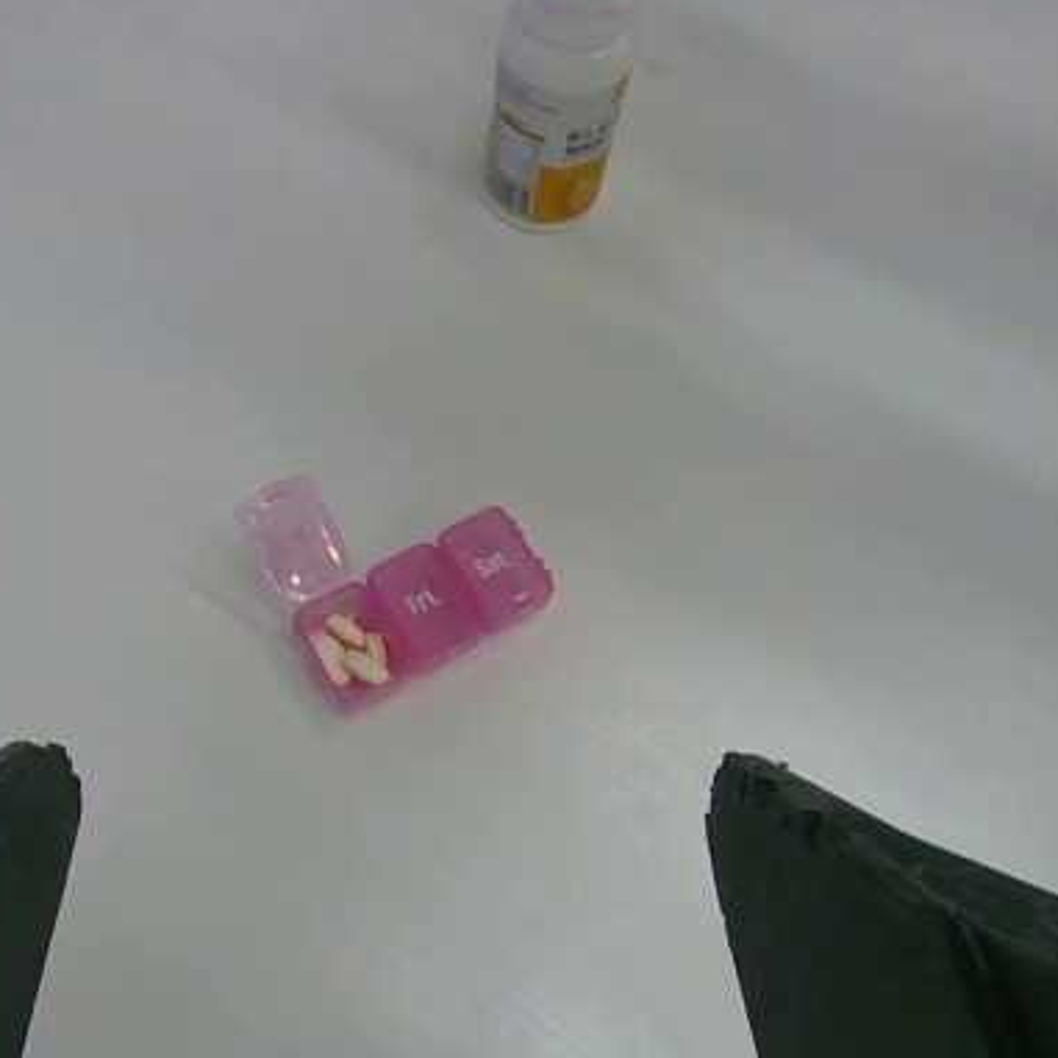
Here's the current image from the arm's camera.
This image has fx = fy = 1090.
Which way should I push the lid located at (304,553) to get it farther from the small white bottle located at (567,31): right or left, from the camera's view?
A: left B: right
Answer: A
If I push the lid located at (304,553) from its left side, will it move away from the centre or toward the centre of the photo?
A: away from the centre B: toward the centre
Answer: B
